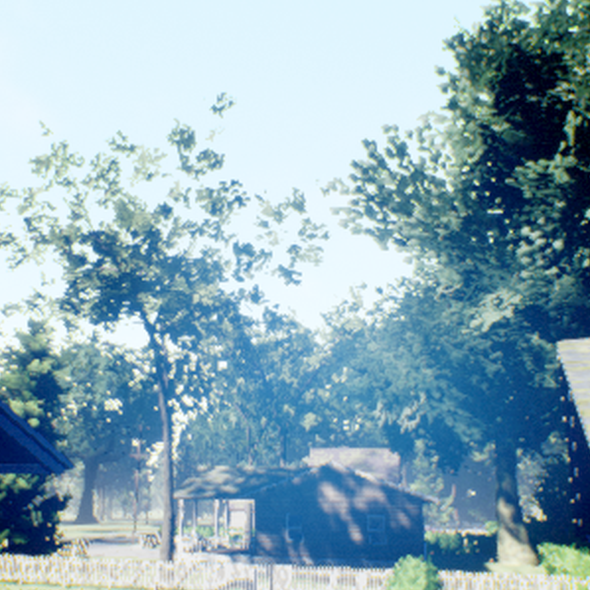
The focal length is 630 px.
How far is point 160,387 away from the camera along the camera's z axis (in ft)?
112

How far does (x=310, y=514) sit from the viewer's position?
3922 centimetres

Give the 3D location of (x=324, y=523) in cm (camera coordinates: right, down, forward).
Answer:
(168, 1407, 3890)

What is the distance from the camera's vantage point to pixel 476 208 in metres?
17.8

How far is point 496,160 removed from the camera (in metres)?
18.1

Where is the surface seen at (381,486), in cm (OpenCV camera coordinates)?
(515, 1171, 3896)

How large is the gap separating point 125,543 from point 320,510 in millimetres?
36098

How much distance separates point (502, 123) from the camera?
18516 mm

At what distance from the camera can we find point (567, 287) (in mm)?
23073

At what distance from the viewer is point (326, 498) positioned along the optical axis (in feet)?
129

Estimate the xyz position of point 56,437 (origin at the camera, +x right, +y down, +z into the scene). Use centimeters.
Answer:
(-1623, 963, 4159)

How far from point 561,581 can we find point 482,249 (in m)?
17.3

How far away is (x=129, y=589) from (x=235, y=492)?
10.9 meters

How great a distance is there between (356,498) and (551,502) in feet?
91.4

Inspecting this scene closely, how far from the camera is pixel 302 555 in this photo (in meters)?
38.6

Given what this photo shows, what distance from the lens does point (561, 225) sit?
48.8 feet
